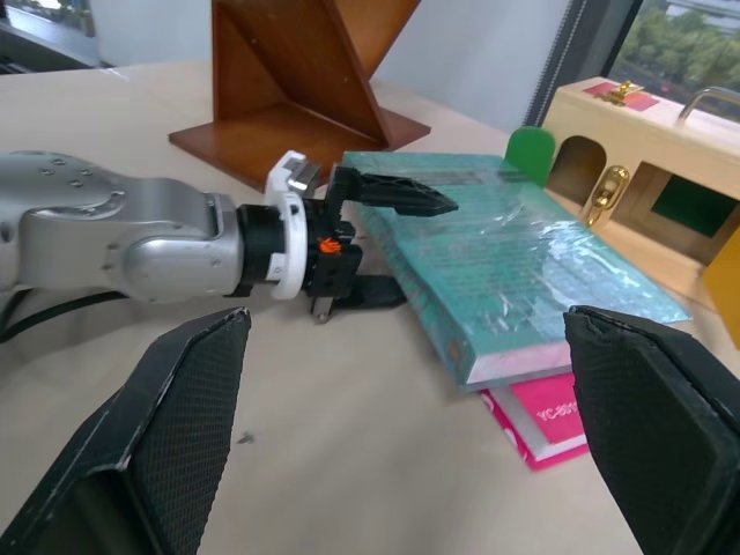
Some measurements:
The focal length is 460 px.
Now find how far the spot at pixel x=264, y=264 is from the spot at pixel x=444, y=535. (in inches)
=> Approximately 7 inches.
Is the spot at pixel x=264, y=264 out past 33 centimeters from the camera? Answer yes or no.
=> No.
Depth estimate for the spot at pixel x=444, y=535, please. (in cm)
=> Approximately 22 centimeters.
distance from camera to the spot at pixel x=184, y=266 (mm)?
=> Approximately 233 millimeters.
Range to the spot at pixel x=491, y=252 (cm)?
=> Approximately 32 centimeters.
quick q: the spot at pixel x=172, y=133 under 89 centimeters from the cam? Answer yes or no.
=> Yes.
